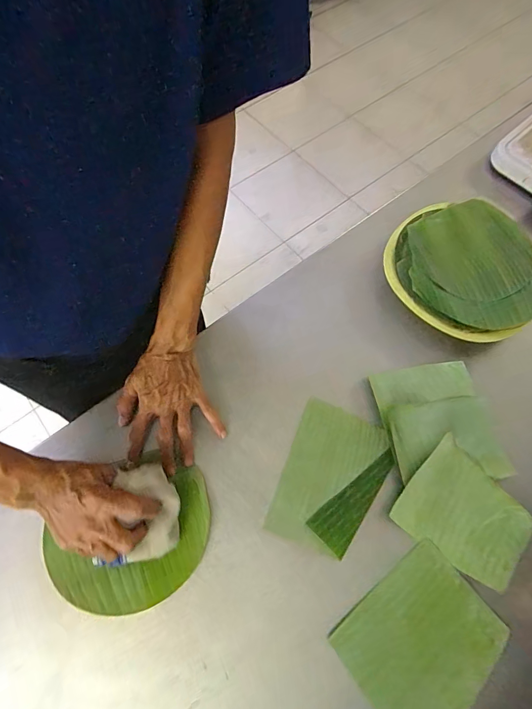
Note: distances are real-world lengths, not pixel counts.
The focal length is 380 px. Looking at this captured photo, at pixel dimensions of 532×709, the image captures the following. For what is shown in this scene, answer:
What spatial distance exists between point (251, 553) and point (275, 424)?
16.4 centimetres

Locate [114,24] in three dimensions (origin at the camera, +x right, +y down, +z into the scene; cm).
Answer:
(-12.5, -27.3, 31.0)

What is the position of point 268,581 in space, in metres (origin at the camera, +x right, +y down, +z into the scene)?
(0.003, 0.274, 0.461)

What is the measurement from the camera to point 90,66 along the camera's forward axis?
1.071ft

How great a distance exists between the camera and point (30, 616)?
437 mm

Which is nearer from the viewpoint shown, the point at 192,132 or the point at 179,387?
the point at 192,132

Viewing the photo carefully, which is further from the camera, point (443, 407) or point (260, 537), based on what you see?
point (443, 407)

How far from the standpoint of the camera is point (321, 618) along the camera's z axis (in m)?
0.452

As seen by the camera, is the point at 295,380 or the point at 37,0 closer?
the point at 37,0

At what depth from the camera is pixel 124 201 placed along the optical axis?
39.5 centimetres

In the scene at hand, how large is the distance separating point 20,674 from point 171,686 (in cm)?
16.9

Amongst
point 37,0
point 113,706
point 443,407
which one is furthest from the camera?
point 443,407

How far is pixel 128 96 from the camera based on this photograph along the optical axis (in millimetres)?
341

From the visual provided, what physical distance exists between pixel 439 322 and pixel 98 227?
469 millimetres

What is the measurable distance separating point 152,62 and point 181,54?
0.028 m

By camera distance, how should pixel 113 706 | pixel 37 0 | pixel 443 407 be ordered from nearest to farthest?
pixel 37 0 < pixel 113 706 < pixel 443 407

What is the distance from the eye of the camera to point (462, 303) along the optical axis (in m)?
0.570

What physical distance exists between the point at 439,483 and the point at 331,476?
13.9 cm

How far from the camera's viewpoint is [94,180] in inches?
14.97

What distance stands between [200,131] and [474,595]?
587 millimetres

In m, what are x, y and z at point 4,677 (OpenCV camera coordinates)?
(-0.289, 0.358, 0.412)

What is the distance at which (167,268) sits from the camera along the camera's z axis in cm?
44.6

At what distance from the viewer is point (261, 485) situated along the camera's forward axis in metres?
0.501
